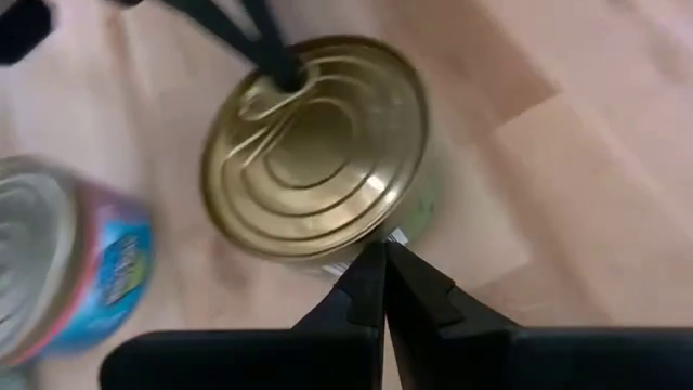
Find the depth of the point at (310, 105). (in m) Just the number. 0.158
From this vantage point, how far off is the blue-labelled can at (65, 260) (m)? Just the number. 0.130
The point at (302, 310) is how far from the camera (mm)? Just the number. 141
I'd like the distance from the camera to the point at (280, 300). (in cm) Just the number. 14.5
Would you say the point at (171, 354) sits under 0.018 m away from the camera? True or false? False.
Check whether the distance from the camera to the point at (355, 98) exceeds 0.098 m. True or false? True.
